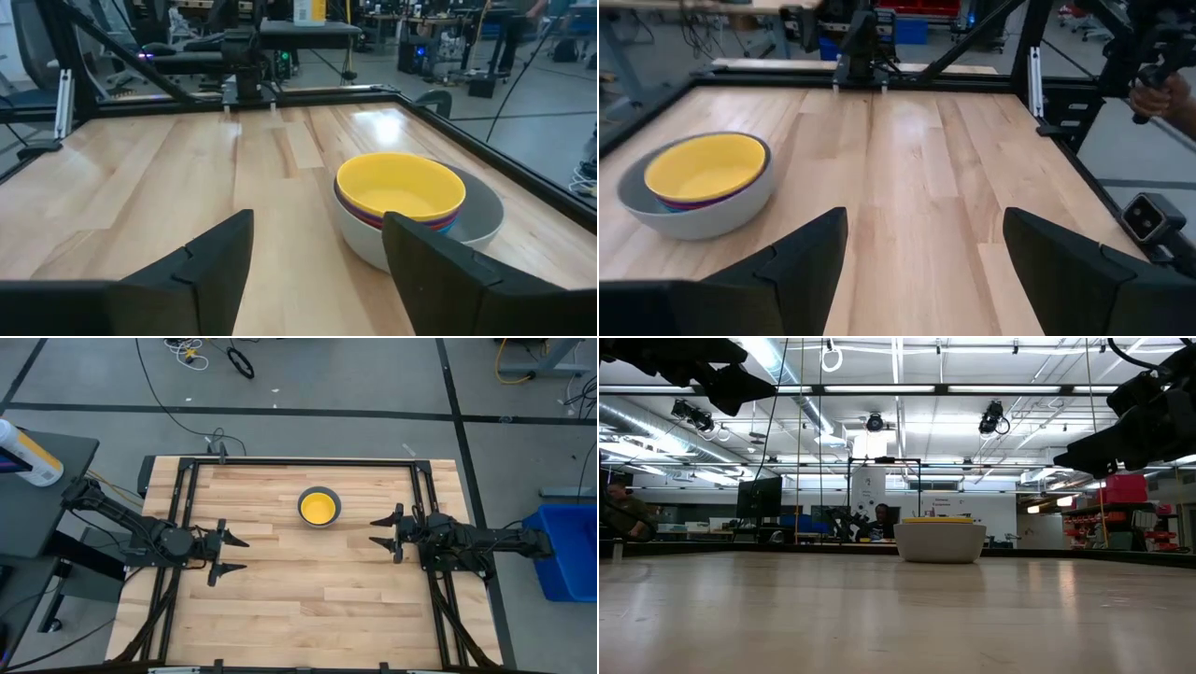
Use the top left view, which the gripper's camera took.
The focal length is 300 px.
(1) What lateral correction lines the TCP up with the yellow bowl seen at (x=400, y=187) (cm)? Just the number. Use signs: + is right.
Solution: 10
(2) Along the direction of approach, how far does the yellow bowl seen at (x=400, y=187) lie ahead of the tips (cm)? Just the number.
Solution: 20
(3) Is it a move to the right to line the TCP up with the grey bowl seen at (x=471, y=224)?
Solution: yes
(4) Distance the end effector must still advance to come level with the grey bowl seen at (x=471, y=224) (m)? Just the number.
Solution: 0.16
